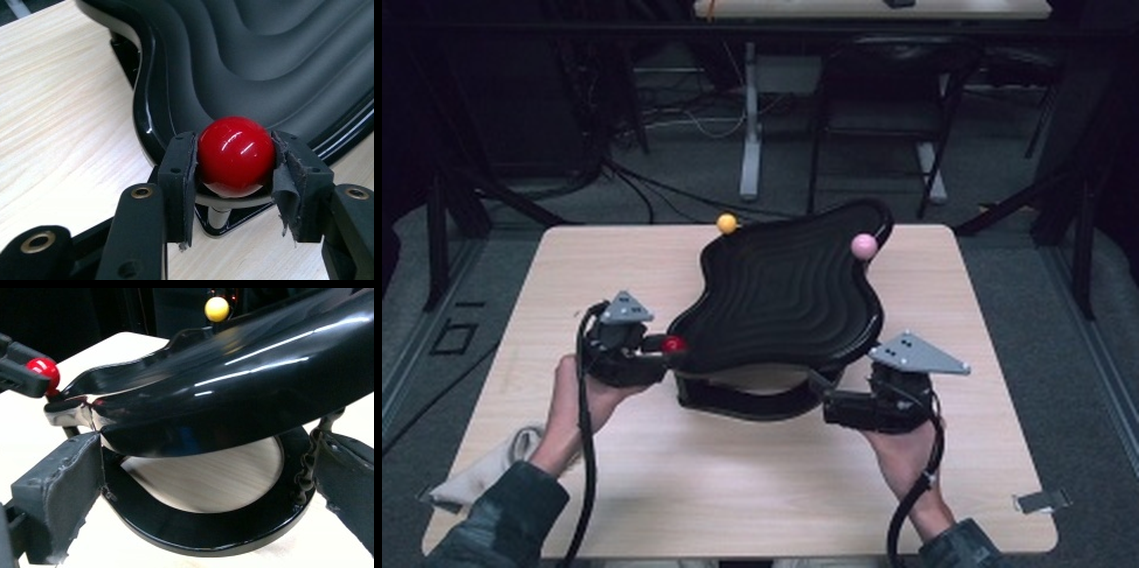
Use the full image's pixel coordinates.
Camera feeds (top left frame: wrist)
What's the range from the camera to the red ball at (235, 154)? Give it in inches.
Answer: 3.5in or so.
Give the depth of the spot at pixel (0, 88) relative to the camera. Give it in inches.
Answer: Somewhere near 12.1in.
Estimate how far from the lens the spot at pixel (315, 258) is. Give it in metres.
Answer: Approximately 0.198m.
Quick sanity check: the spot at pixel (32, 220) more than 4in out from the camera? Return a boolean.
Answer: true
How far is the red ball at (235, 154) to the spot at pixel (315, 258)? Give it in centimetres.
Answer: They're about 16.8cm apart.
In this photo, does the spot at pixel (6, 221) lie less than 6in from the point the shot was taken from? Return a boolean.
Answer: false
